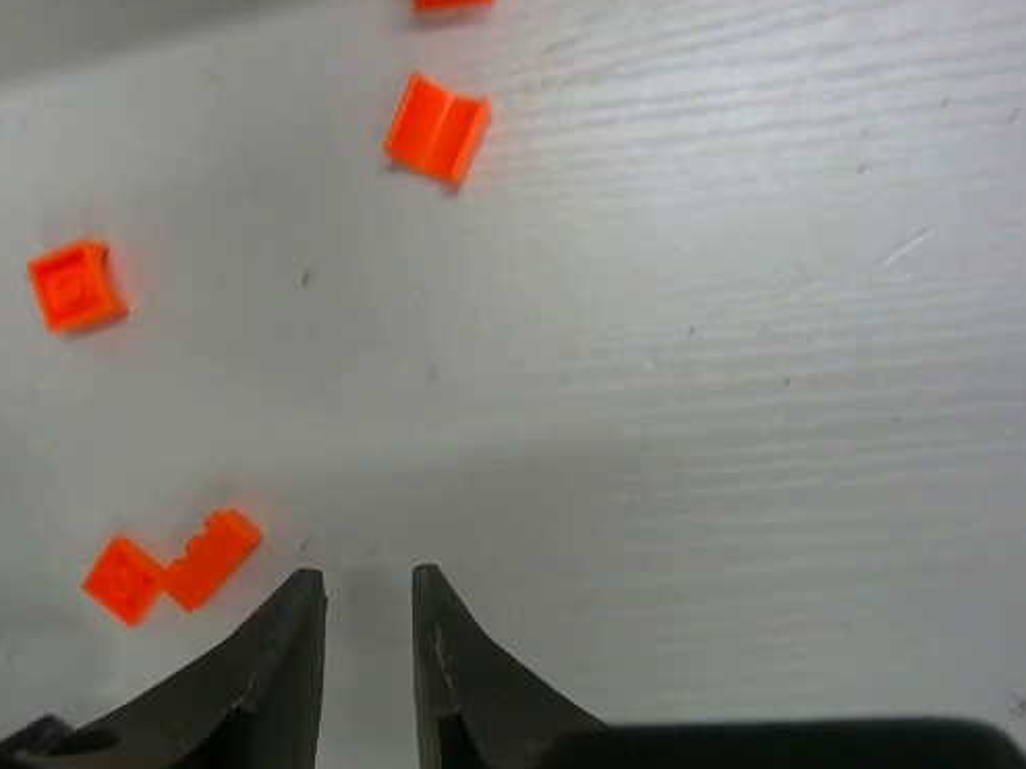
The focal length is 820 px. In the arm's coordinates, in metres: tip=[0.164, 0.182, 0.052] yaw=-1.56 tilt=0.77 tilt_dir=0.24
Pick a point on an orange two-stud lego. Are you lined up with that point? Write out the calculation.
Orange two-stud lego: pixel (436, 135)
Where the gripper would land if it went straight down: (405, 547)
Offset right in the picture ≈ 0.009 m
Offset up in the picture ≈ 0.083 m
Picture right, in the arm's axes = (cos(yaw), sin(yaw)) = (cos(-1.56), sin(-1.56)) = (0.011, -1.000)
Picture up, in the arm's axes = (-sin(yaw), cos(yaw)) = (1.000, 0.011)
Move = offset right × picture right + offset up × picture up = 0.009 × (0.011, -1.000) + 0.083 × (1.000, 0.011) = (0.083, -0.008) m
New position = tip + move = (0.164, 0.182) + (0.083, -0.008) = (0.247, 0.174) m
Distance to move = √(0.083² + (-0.008)²) = 0.083 m
Lined up (within 0.02 m)? 0.083 ≥ 0.02, so no
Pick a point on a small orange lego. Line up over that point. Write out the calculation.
Small orange lego: pixel (75, 295)
Where the gripper would land if it went straight down: (405, 547)
Offset right in the picture ≈ -0.069 m
Offset up in the picture ≈ 0.056 m
Picture right, in the arm's axes = (cos(yaw), sin(yaw)) = (cos(-1.56), sin(-1.56)) = (0.011, -1.000)
Picture up, in the arm's axes = (-sin(yaw), cos(yaw)) = (1.000, 0.011)
Move = offset right × picture right + offset up × picture up = -0.069 × (0.011, -1.000) + 0.056 × (1.000, 0.011) = (0.055, 0.070) m
New position = tip + move = (0.164, 0.182) + (0.055, 0.070) = (0.219, 0.252) m
Distance to move = √(0.055² + 0.070²) = 0.089 m
Lined up before the move (within 0.02 m)? 0.089 ≥ 0.02, so no
